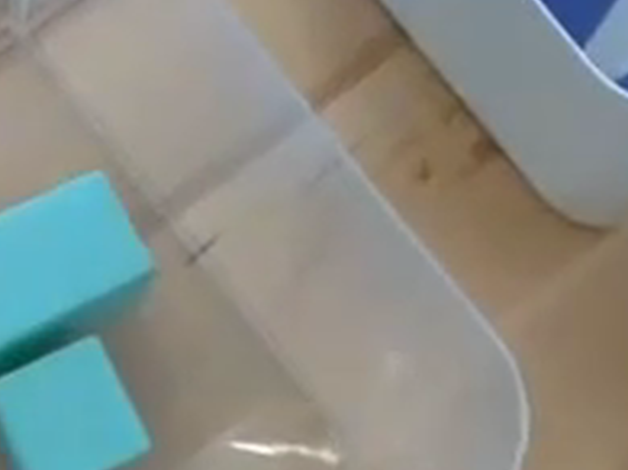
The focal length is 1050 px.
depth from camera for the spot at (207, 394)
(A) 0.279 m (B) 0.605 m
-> A
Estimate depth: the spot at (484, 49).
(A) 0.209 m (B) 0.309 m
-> B
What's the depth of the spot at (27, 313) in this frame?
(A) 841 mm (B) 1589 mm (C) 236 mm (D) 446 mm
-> C
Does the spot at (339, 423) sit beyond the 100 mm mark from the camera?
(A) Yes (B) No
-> A
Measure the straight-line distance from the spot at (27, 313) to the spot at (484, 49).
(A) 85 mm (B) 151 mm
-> B
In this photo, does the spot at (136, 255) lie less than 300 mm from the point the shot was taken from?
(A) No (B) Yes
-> B
